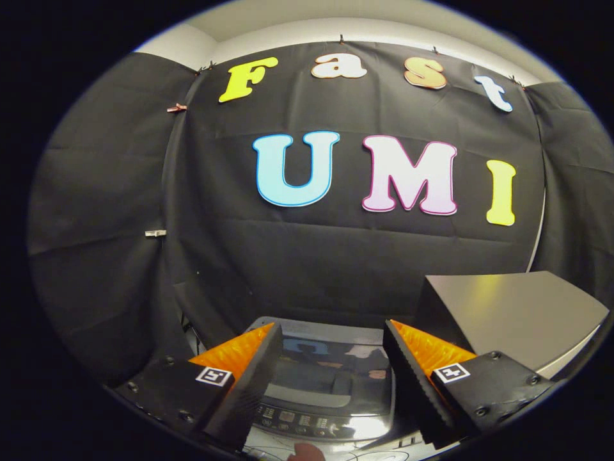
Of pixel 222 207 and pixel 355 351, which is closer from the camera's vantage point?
pixel 355 351

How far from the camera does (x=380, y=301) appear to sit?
0.713 metres

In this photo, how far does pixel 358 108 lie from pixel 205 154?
67.9 centimetres

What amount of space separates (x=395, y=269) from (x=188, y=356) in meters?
1.298

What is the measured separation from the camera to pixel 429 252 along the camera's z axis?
64.8 cm

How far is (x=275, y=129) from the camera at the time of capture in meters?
0.725

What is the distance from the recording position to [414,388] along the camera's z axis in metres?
0.060

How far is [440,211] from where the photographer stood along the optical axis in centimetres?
62.0

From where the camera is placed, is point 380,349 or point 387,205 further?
point 387,205

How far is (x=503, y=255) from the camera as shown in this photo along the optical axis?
0.561 meters

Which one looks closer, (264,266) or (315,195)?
(315,195)

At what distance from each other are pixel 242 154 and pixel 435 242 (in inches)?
32.76

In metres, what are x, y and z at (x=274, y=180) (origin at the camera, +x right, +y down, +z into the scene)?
(-0.122, -0.212, 0.750)

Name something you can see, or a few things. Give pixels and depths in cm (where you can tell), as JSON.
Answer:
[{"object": "black cloth wall", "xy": [315, 256], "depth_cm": 75.1}, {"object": "dark grey box", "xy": [513, 314]}, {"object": "washing machine", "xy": [328, 384], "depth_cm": 31.3}]

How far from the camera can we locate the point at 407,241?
0.665 metres

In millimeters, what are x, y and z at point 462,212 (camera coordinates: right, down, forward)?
(548, -83, 597)

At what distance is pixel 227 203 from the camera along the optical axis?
2.663 ft

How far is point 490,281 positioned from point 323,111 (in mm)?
807
